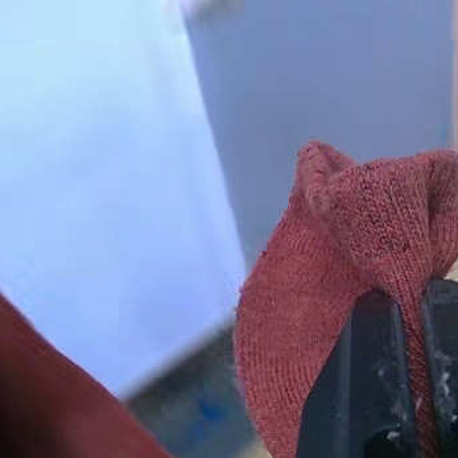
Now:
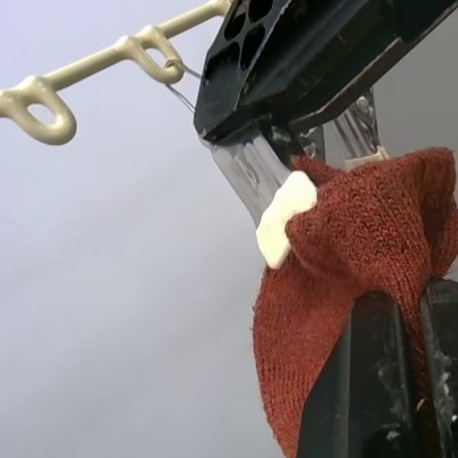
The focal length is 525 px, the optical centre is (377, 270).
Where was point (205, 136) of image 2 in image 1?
moved
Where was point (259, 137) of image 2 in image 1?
moved
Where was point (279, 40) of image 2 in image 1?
moved
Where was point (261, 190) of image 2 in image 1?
moved
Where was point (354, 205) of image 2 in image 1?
moved
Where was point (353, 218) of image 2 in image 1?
moved
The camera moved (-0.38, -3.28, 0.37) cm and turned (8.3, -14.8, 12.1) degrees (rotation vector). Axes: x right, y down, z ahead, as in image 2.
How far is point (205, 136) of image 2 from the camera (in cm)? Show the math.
Same point in image 1: it moved, so can't triangulate
Depth ≈ 12.7 cm
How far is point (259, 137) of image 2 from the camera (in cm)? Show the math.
Same point in image 1: it moved, so can't triangulate
Depth ≈ 12.3 cm
